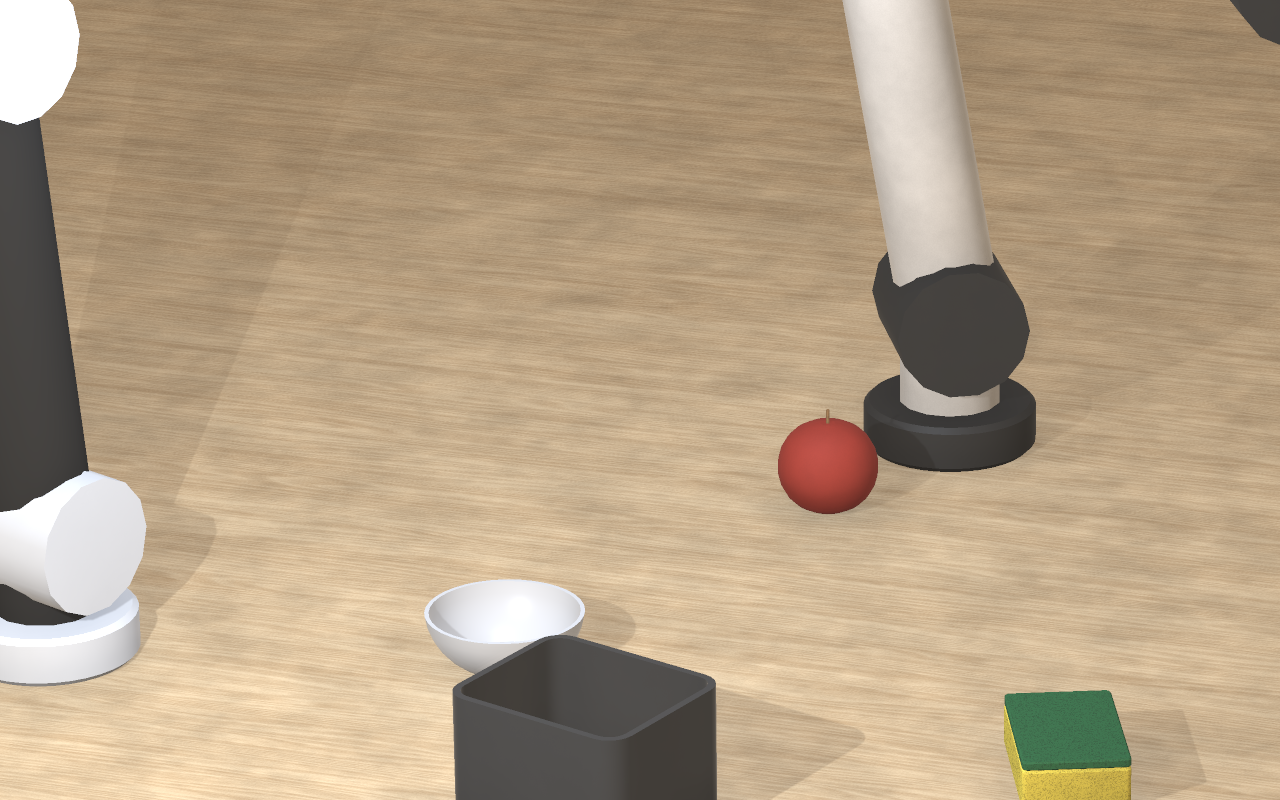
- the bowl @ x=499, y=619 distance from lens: 401 cm.
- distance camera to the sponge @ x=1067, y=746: 376 cm.
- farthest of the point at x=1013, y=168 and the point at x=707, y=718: The point at x=1013, y=168.
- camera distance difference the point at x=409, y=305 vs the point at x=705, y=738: 90 cm.
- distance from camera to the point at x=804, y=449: 418 cm.
